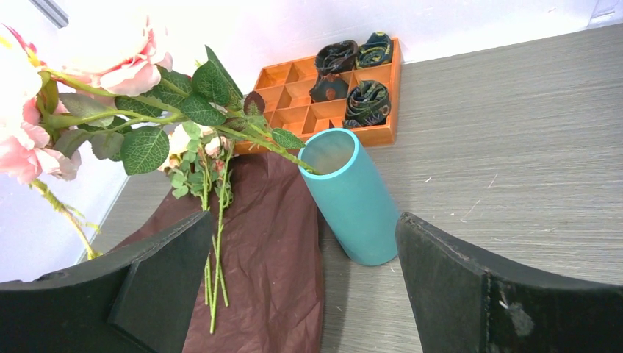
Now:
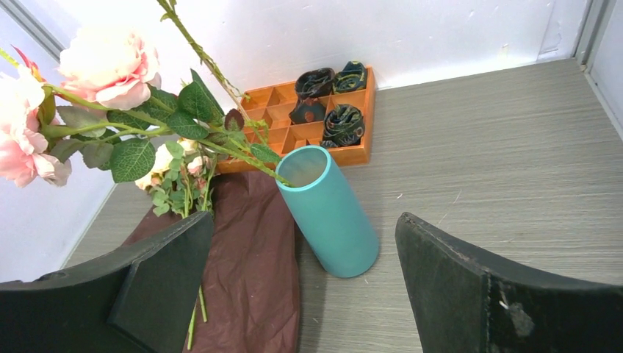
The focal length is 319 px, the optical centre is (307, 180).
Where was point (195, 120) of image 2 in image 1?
[211, 104]
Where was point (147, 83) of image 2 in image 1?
[156, 65]
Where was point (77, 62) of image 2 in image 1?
[77, 42]
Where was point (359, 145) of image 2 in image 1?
[385, 125]
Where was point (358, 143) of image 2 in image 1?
[384, 122]
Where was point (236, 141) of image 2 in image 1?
[256, 126]
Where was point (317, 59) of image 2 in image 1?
[340, 31]
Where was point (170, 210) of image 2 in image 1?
[189, 192]
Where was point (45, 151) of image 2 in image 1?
[48, 145]
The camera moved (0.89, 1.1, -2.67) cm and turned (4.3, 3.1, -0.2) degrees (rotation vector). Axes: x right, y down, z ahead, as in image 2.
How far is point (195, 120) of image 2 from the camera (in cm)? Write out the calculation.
In image 1: (211, 104)
Lens distortion: small
Corrected for the turn = (211, 104) rotated by (-4.3, -3.1, 0.2) degrees = (194, 127)
Parallax in y = 127 − 120 = 7 px, too small to triangulate
Depth ≈ 27.1 cm
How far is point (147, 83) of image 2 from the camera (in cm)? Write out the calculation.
In image 1: (156, 65)
Lens distortion: small
Corrected for the turn = (156, 65) rotated by (-4.3, -3.1, 0.2) degrees = (139, 88)
Parallax in x = 139 − 147 = -8 px, too small to triangulate
Depth ≈ 21.9 cm
